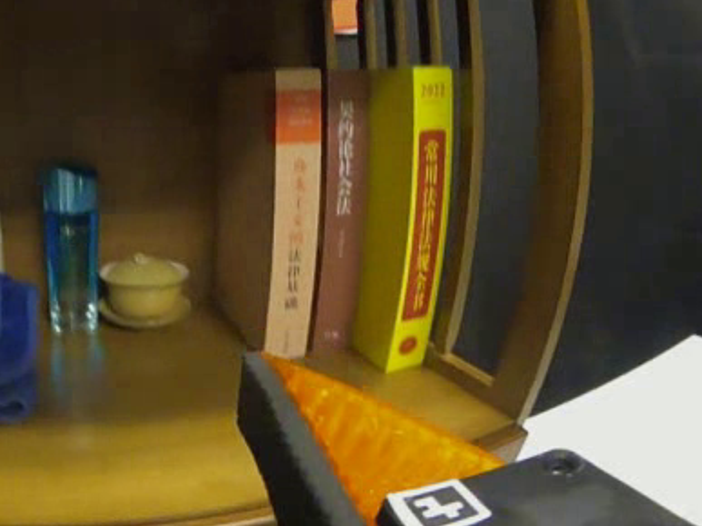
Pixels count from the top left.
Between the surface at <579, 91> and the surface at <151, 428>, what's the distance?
About 38.1 centimetres.
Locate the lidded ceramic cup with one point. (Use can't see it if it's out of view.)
<147, 287>
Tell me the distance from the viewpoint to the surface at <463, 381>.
It's roughly 48.6 centimetres from the lens.
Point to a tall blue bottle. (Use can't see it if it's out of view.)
<73, 242>
